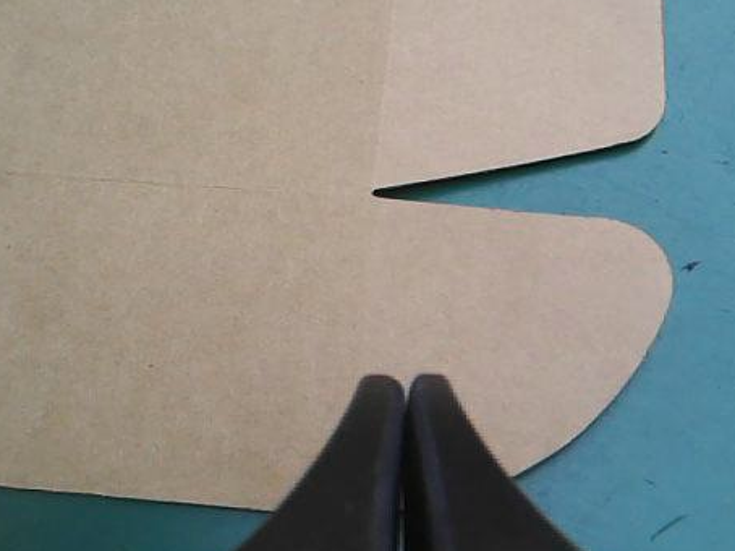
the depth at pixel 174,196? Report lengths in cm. Roughly 26.9cm from the viewpoint.
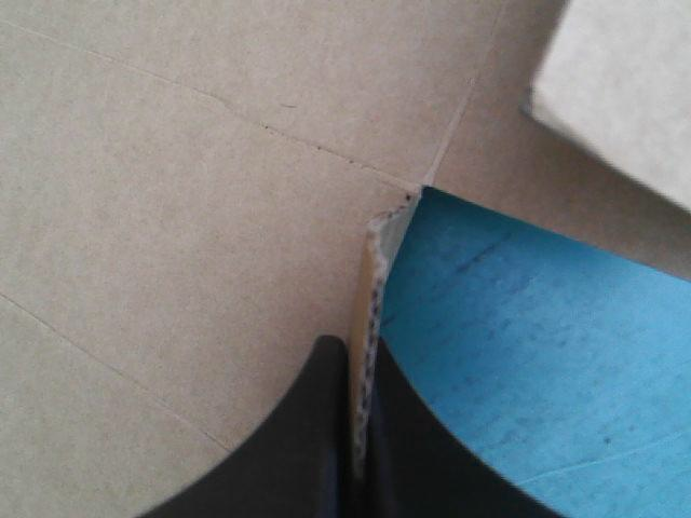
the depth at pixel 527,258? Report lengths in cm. Roughly 19.9cm from the viewpoint.
